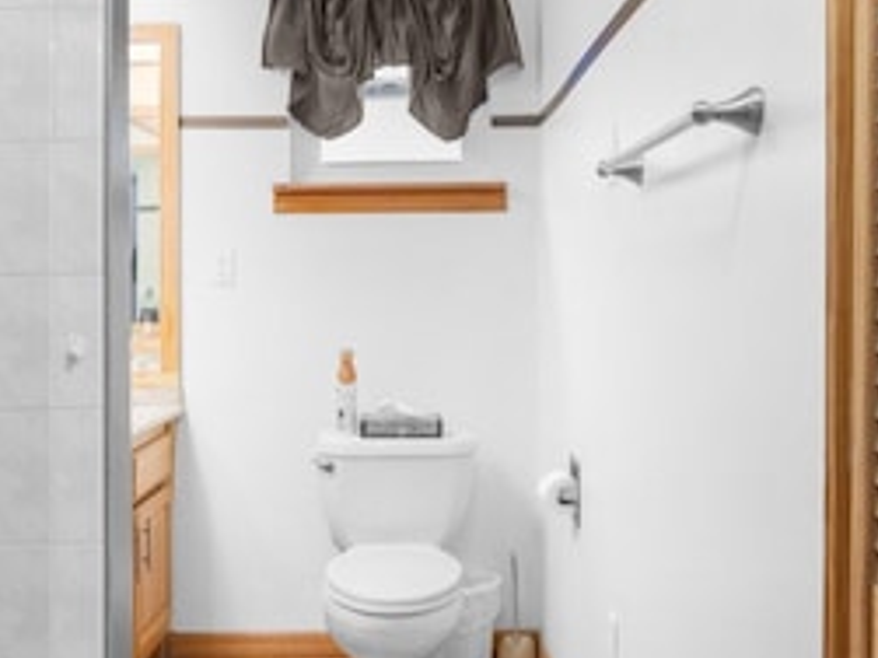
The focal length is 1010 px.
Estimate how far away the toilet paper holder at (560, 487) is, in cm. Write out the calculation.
Edge pixels: (574, 454), (574, 529)
Physical size ≈ 19.8 cm
Apparent size = 529 - 454 = 75 px
Depth = focal length · physical size / apparent size = 1010 · 19.8 / 75 = 266.6 cm
